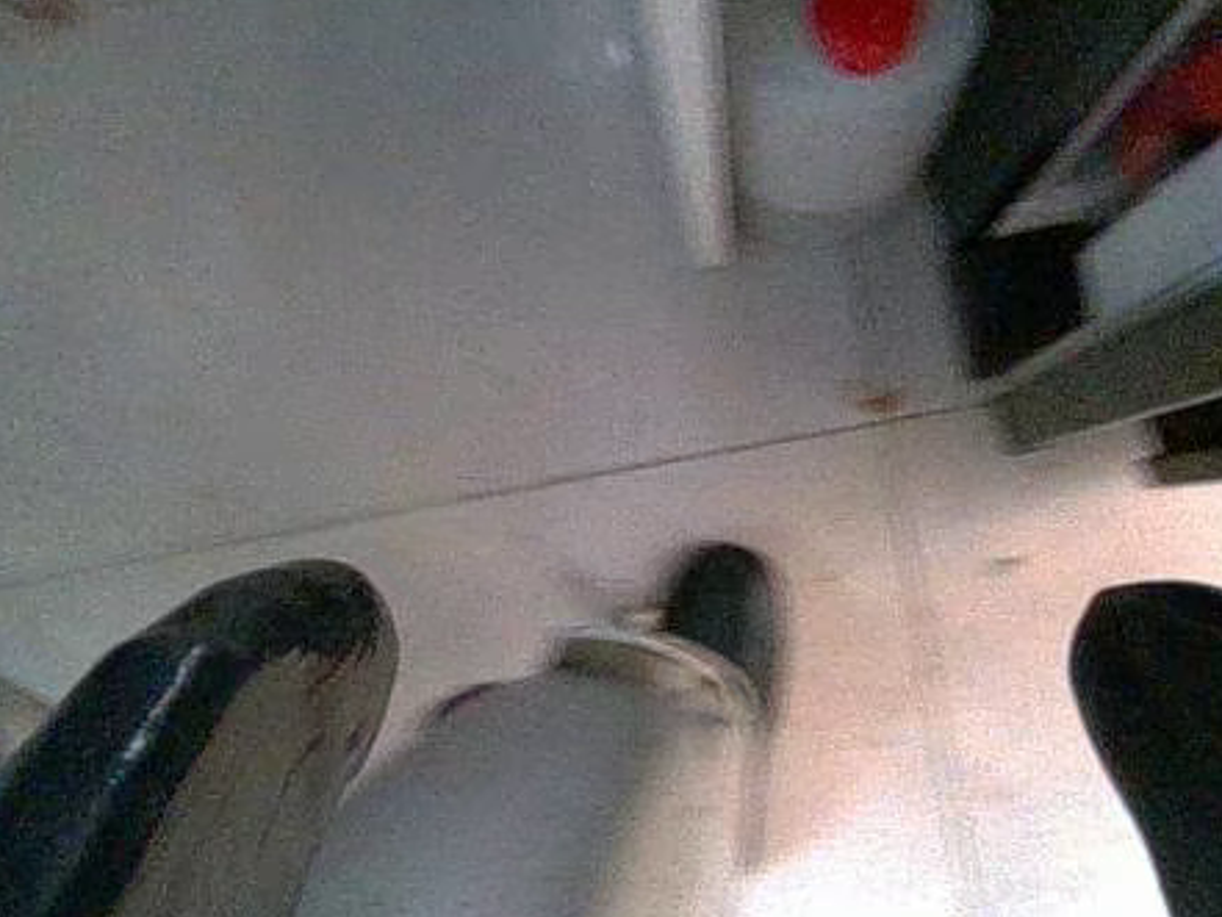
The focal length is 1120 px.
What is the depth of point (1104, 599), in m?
0.102
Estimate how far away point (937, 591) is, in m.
0.609
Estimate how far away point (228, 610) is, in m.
0.081
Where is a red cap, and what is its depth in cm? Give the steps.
Pixel: (857, 9)
Edge pixels: (807, 11), (924, 11)
Size in pixels = 924 - 807 = 117 px
True size ≈ 4.2 cm
Distance = focal length · true size / size in pixels = 1120 · 4.2 / 117 = 40.2 cm
